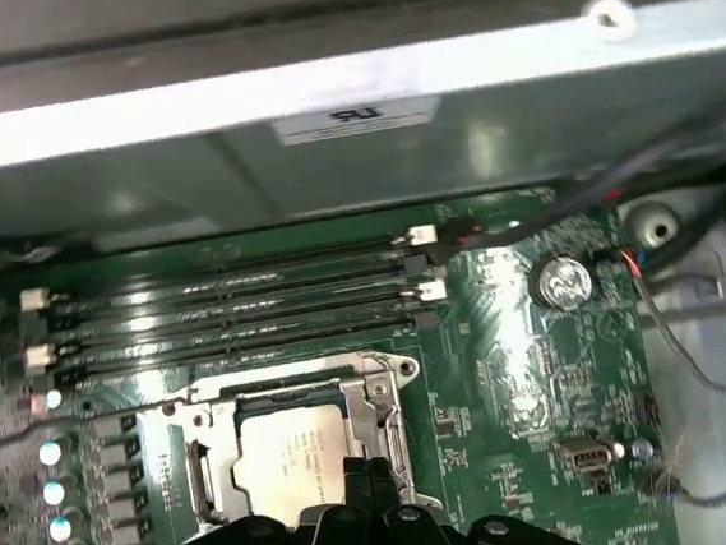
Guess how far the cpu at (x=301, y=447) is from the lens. It's about 18.8 centimeters away.
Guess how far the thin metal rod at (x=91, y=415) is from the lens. It's about 19.3 centimeters away.
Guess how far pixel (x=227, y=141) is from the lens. It's about 9.3 centimeters away.
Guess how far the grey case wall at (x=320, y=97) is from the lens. It's about 5.3 centimeters away.
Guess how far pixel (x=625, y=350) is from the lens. It's about 20.5 centimeters away.
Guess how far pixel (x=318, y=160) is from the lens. It's about 11.8 centimeters away.
